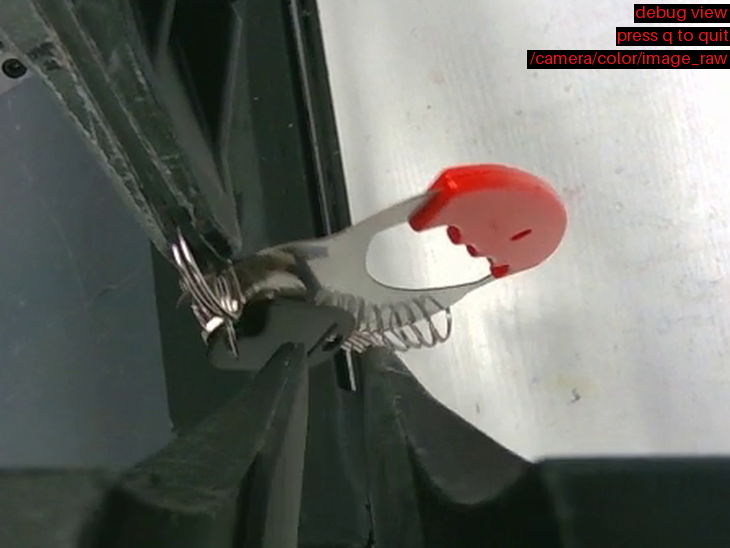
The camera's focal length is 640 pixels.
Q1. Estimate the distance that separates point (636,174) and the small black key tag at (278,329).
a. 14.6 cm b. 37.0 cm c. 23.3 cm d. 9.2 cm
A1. c.

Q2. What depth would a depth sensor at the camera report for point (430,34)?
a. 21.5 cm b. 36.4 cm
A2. b.

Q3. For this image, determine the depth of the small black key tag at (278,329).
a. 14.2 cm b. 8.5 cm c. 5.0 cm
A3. a.

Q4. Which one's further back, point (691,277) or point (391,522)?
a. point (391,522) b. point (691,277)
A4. b.

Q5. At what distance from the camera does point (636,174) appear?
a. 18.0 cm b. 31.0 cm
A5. b.

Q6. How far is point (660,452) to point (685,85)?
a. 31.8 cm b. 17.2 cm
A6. b.

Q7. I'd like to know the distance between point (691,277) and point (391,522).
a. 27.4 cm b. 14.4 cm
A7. a.

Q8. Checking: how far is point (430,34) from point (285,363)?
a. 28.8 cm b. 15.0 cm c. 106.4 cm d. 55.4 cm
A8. a.

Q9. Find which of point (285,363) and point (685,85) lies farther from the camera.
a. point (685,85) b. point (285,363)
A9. a.

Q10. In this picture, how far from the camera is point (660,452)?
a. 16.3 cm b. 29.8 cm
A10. b.

